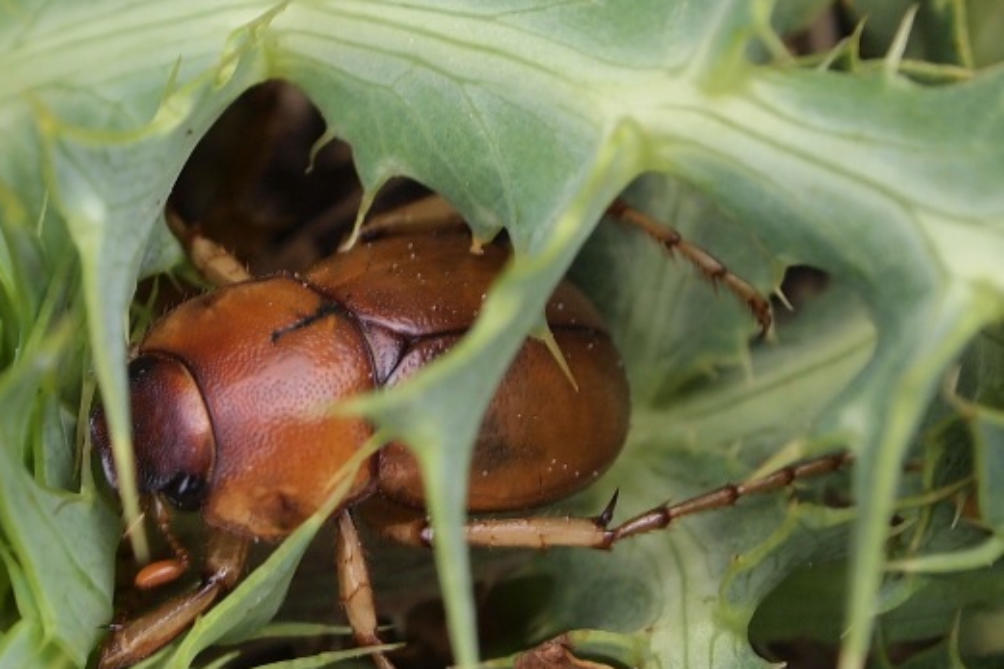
[request] The glossy beetle shell: how wide in mm? No need to be exact.
[reply] 7
[request] Looking at this picture, how long is the glossy beetle shell in mm? No need to be exact.
[reply] 16
